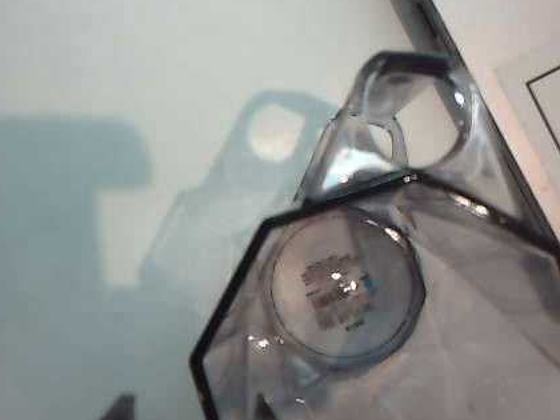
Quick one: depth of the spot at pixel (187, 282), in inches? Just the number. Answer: 9
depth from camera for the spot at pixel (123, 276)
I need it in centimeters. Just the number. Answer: 22
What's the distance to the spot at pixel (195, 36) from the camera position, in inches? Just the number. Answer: 9
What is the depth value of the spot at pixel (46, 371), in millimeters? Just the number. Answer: 225
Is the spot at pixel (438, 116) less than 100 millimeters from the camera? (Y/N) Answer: N
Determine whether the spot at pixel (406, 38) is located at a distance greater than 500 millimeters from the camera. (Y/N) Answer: N
